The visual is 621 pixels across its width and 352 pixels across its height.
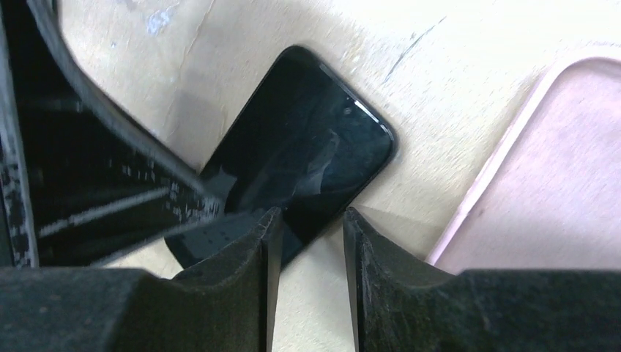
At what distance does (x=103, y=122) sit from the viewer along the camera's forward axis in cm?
10.6

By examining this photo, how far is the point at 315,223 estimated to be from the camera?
151 millimetres

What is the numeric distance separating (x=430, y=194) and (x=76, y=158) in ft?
0.435

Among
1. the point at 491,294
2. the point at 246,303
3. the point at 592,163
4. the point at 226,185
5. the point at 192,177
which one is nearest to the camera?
the point at 491,294

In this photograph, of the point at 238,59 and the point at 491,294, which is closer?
the point at 491,294

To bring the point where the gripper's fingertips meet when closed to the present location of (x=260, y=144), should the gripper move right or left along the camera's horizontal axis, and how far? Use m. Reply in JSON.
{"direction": "left", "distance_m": 0.026}

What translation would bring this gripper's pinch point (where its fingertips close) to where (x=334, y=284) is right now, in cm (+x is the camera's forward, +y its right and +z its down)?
(1.2, 1.1, 3.7)

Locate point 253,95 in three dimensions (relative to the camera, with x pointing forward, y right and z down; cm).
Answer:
(15.5, -3.1, -4.2)

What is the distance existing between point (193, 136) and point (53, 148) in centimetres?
9.0

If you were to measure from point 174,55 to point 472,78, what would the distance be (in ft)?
0.516

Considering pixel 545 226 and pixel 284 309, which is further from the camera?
pixel 284 309

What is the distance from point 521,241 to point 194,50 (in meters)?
0.184

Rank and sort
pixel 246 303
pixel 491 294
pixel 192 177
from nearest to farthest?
pixel 491 294 < pixel 246 303 < pixel 192 177

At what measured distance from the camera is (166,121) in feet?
0.627

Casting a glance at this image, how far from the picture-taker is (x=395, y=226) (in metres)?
0.145

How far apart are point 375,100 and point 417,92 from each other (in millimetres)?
18

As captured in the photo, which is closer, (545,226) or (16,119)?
(16,119)

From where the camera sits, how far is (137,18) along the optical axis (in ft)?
0.619

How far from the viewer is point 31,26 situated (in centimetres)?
8.2

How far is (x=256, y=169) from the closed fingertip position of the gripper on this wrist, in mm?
37

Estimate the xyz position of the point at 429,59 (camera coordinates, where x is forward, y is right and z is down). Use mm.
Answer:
(129, 46, -49)

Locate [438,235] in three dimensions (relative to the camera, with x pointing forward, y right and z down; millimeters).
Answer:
(138, 53, 24)

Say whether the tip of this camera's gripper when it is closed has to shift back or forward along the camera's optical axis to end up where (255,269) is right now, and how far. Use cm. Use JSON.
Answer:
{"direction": "back", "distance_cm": 6.4}

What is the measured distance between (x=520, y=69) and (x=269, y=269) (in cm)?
11.7

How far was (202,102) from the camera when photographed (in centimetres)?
17.8

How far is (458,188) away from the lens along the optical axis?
0.132 meters

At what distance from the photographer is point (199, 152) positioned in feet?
0.605
